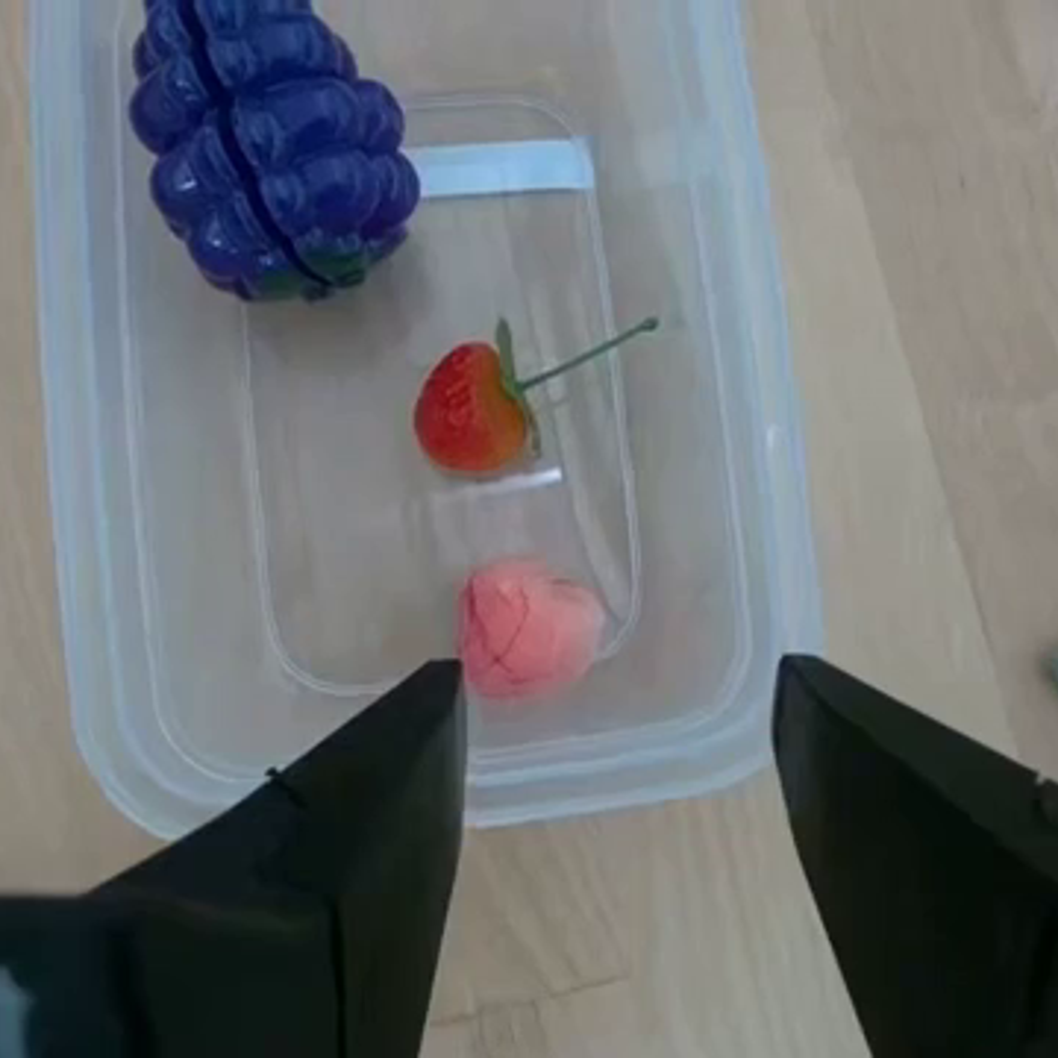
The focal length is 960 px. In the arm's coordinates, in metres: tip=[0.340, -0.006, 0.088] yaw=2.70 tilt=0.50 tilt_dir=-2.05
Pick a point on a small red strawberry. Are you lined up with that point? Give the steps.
Small red strawberry: at (474, 409)
Where the gripper would land: (573, 682)
Offset right in the image: about -0.020 m
Offset up in the image: about 0.054 m
Image right, in the arm's axes = (cos(yaw), sin(yaw)) = (cos(2.70), sin(2.70)) = (-0.904, 0.427)
Image up, in the arm's axes = (-sin(yaw), cos(yaw)) = (-0.427, -0.904)
Move = offset right * image right + offset up * image up = -0.020 * (-0.904, 0.427) + 0.054 * (-0.427, -0.904) = (-0.005, -0.057) m
Goal = tip + move = (0.340, -0.006) + (-0.005, -0.057) = (0.335, -0.063) m
Length of the move = sqrt((-0.005)^2 + (-0.057)^2) = 0.057 m
Lined up (within 0.02 m)? 0.057 >= 0.02, so no
